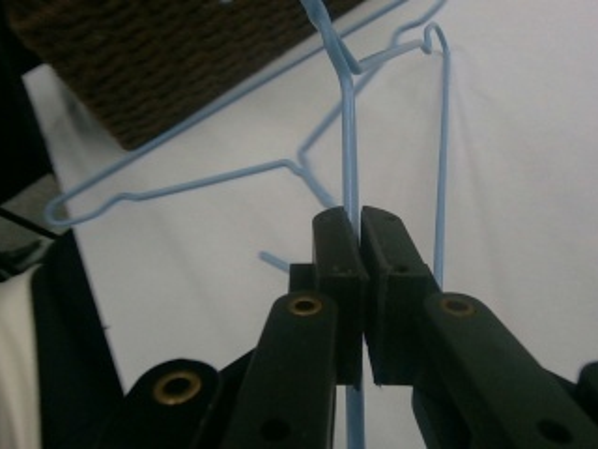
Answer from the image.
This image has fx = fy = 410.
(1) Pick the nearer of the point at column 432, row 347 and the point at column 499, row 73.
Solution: The point at column 432, row 347 is in front.
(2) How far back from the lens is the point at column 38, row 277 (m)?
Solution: Somewhere near 0.380 metres.
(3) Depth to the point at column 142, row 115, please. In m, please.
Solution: It's roughly 0.336 metres from the lens.
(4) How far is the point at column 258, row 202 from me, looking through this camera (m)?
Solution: The point at column 258, row 202 sits about 0.284 metres away.
